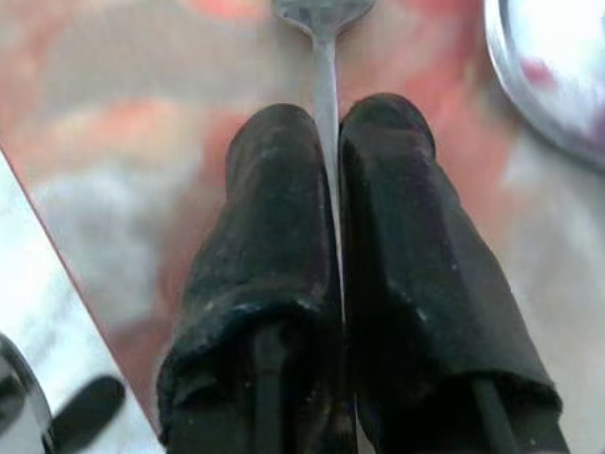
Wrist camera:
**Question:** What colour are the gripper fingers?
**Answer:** The gripper fingers are black.

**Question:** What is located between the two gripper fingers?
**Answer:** A metal utensil's handle

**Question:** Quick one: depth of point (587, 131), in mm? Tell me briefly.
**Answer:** About 97 millimeters from the camera.

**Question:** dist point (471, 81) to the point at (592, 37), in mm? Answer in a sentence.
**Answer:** That's roughly 23 millimeters.

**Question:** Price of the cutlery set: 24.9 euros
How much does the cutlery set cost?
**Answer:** 24.9 euros

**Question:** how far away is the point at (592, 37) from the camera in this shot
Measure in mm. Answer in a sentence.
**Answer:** I'd estimate 99 millimeters.

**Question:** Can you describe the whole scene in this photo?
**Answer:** Two dark gripper fingers hold the thin handle of a metal utensil that looks like a fork, above a surface with a blurry red, orange and pale pattern. Part of a round, shiny-rimmed object shows at the upper right. A pale surface with a dark, rounded shape is at the lower left.

